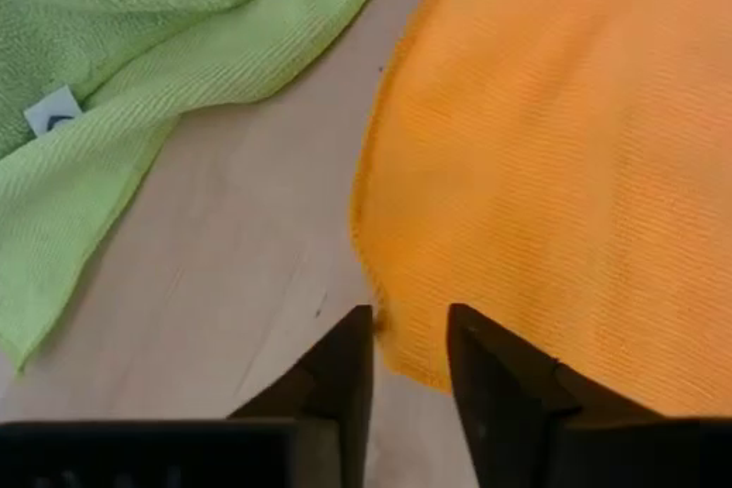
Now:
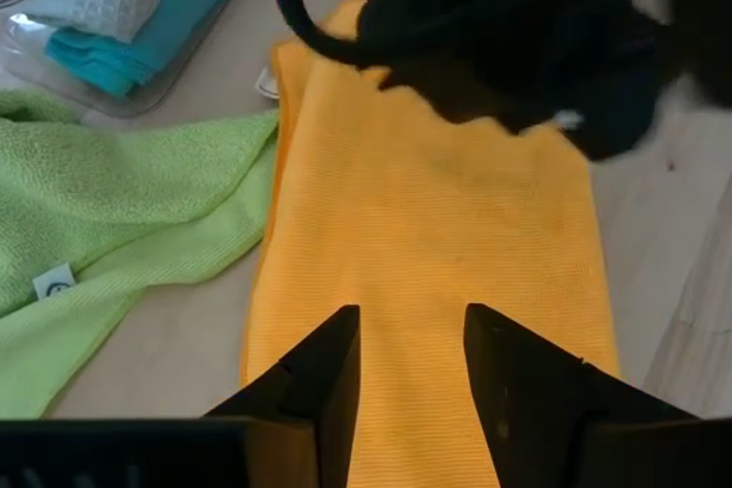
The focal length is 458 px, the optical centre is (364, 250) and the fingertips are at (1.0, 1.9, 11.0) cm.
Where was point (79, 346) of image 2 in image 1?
[103, 200]
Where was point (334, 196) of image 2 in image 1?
out of view
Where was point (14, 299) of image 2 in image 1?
[5, 140]
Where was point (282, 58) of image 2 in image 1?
out of view
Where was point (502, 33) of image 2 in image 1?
out of view
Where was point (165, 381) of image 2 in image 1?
[225, 244]
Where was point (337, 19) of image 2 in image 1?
out of view
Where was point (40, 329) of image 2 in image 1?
[45, 178]
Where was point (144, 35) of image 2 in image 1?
out of view
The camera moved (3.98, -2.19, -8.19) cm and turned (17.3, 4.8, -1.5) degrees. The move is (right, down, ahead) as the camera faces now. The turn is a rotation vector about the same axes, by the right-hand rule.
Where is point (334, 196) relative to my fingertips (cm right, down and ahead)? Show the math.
Match in image 1: out of view, so can't triangulate
Estimated depth ≈ 26.5 cm
Right of the camera = (x − centre x) × depth / focal length = (334 − 364) × 26.5 / 458 = -1.7 cm
Down from the camera = (y − centre y) × depth / focal length = (196 − 250) × 26.5 / 458 = -3.1 cm
Offset = (right, down, depth) − fingertips = (-1.7, -3.1, 26.5) − (1.0, 1.9, 11.0) = (-2.7, -5.0, 15.5) cm
If I closed now, would that point be between the fingertips? no
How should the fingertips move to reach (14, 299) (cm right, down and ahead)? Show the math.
Match in image 1: (5, 140)
Lens distortion: small
With the camera's turn undone = (5, 140) rotated by (-17.3, -4.8, 1.5) degrees = (-48, 267)
Parallax in x = -48 − 14 = -62 px
Pixels from centre = -48 − 364 = -412 px
Depth = (focal length × move right − pixels from centre × move ahead) / parallax = (458 × 3.98 − (-412) × (-8.19)) / (-62) = (1822.84 − 3374.28) / (-62) = -1551.44 / (-62) = 25.0 cm
Right of the camera ≈ -19.4 cm
Down from the camera ≈ 2.7 cm
Offset = (right, down, depth) − fingertips = (-19.4, 2.7, 25.0) − (1.0, 1.9, 11.0) = (-20.4, 0.8, 14.0) cm
If I closed now, would that point be between the fingertips? no
